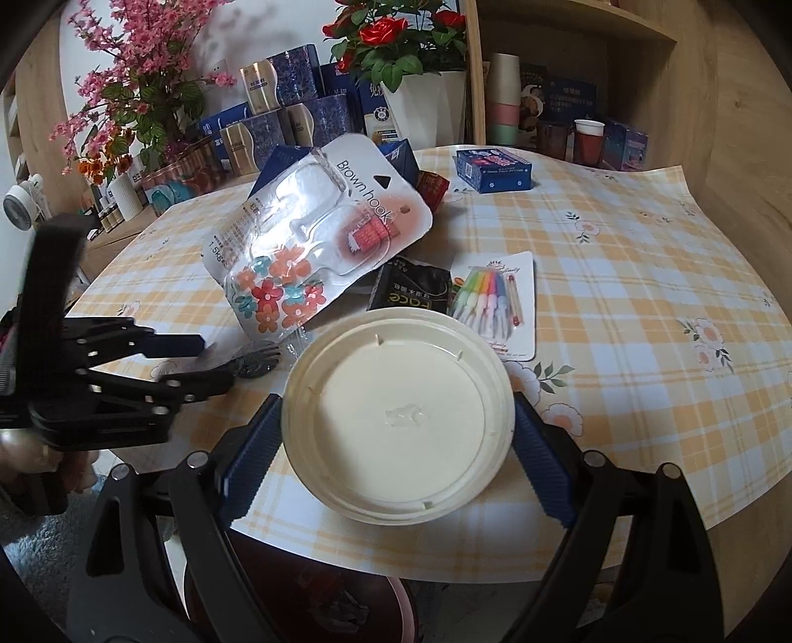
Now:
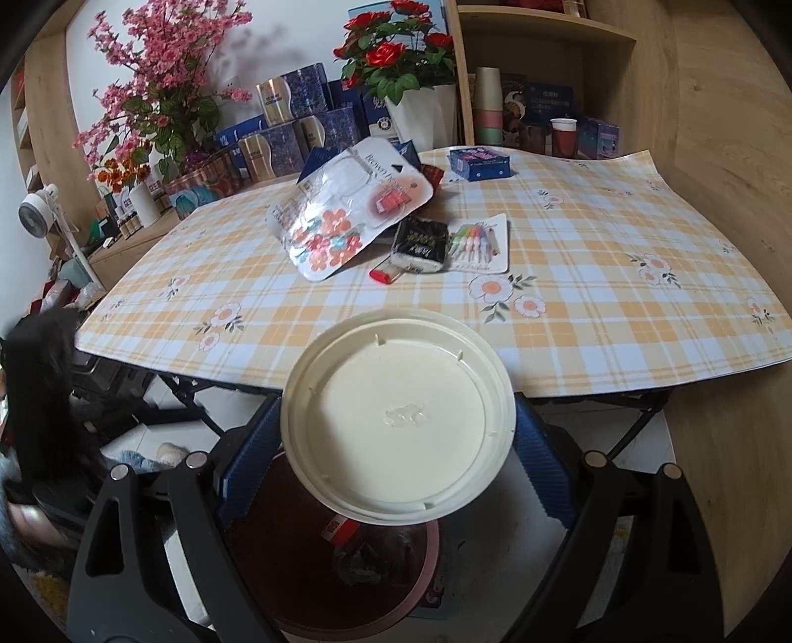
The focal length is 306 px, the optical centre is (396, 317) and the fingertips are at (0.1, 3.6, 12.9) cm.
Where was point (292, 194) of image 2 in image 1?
[236, 217]
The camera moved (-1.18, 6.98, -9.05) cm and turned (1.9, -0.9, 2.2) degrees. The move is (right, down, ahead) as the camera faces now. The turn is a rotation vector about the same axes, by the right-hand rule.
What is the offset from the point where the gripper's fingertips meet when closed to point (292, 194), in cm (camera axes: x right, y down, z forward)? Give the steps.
In image 1: (236, 217)
Lens distortion: too large to triangulate
Depth by eye: about 30.2 cm
Right of the camera: about -11.4 cm
Down from the camera: about -13.5 cm
Offset = (right, down, depth) - fingertips = (-11.4, -13.5, 30.2) - (0.1, 3.6, 12.9) = (-11.5, -17.1, 17.3) cm
If I closed now, would that point be between the fingertips? no
